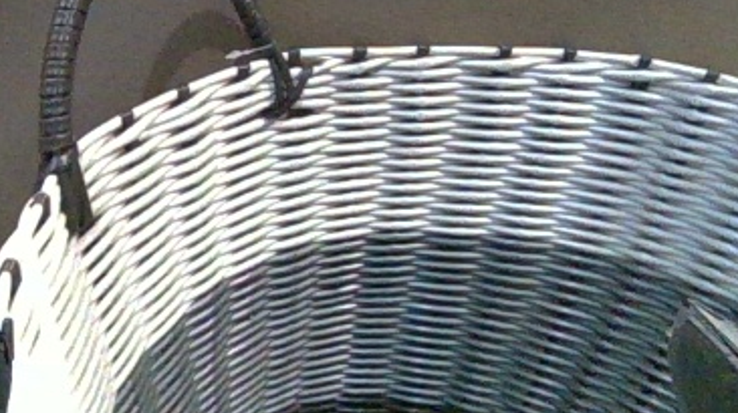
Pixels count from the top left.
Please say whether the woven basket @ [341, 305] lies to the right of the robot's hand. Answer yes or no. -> yes
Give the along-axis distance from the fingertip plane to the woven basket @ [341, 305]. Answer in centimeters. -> ~24.4 centimeters
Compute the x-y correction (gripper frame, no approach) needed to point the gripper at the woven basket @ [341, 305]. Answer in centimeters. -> right: 3.6 centimeters, down: 20.9 centimeters
